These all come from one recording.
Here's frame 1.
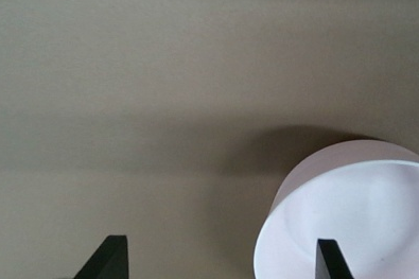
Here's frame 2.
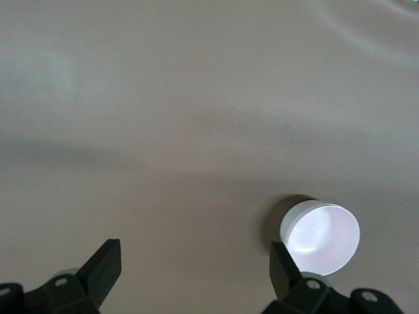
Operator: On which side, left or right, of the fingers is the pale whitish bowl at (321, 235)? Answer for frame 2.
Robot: right
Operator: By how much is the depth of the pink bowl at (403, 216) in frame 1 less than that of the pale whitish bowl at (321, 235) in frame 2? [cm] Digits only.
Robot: 16.1
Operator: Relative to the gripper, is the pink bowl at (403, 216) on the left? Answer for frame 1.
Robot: no
